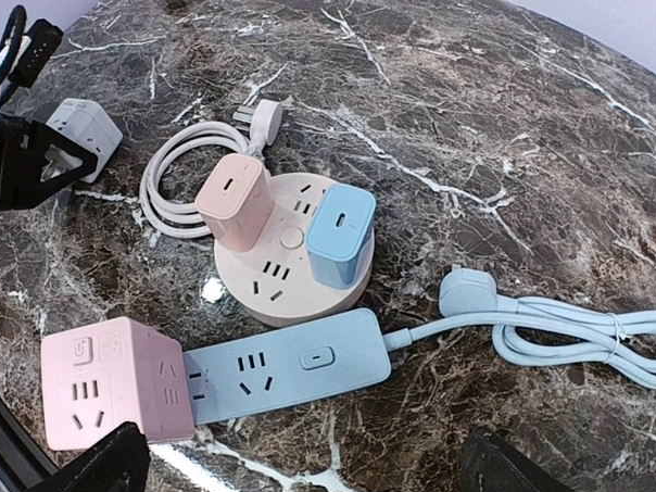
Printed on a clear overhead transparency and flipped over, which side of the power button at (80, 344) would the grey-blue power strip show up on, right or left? Left
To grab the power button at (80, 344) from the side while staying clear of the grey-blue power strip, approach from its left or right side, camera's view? Left
